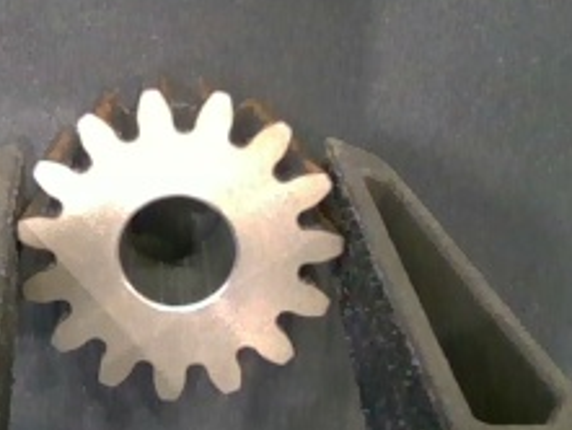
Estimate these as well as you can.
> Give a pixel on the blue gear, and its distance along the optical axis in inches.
I can't find the blue gear in this picture.
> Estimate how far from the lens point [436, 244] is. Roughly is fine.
Its depth is about 4 inches.
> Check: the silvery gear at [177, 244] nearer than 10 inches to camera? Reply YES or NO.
YES.
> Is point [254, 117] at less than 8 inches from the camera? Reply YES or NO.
YES.
